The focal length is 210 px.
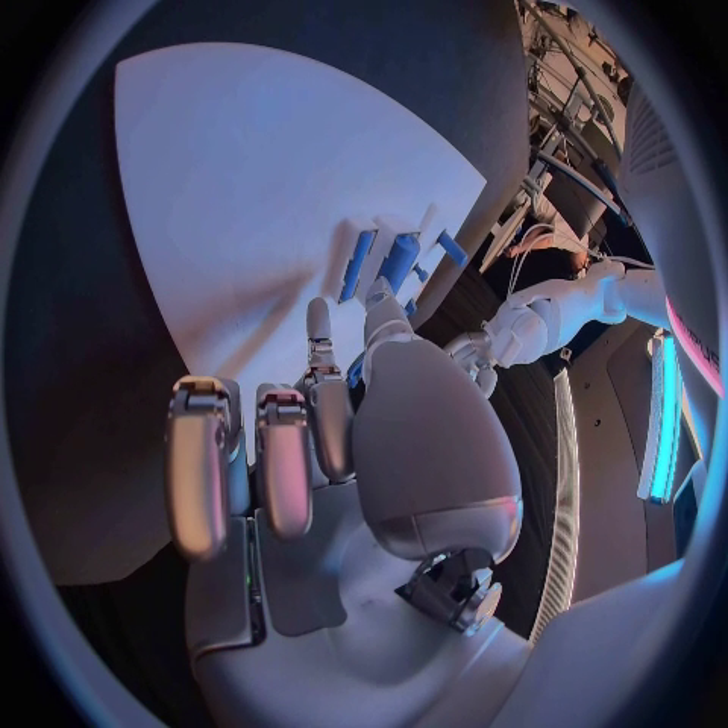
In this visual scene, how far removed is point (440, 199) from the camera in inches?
7.27

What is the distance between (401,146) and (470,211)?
10.68 inches

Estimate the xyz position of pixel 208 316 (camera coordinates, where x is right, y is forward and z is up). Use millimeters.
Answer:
(-79, 89, 20)

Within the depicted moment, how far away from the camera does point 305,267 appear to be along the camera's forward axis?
124 mm

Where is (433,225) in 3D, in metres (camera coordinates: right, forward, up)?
(0.084, 0.203, 0.125)

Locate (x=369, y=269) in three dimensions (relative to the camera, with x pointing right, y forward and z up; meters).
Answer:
(0.009, 0.156, 0.060)

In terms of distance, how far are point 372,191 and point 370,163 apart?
18 millimetres

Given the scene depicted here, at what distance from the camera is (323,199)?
0.321 ft

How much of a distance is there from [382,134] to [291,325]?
0.124m

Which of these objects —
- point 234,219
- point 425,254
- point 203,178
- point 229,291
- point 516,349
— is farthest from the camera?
point 516,349

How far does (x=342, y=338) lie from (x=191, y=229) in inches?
7.75

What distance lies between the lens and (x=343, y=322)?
8.75 inches

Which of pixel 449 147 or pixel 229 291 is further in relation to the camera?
pixel 449 147

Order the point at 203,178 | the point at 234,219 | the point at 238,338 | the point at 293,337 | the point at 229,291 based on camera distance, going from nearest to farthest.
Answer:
the point at 203,178 → the point at 234,219 → the point at 229,291 → the point at 238,338 → the point at 293,337

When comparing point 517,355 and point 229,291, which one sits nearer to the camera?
point 229,291

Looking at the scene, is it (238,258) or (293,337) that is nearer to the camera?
(238,258)

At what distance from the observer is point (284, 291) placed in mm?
124

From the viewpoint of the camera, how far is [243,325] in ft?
0.374

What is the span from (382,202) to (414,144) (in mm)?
42

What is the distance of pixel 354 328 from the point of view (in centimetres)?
25.7

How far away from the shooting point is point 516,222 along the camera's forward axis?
115.0 cm

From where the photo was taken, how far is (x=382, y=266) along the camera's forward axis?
15.7 centimetres

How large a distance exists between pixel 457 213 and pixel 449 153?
0.380 feet
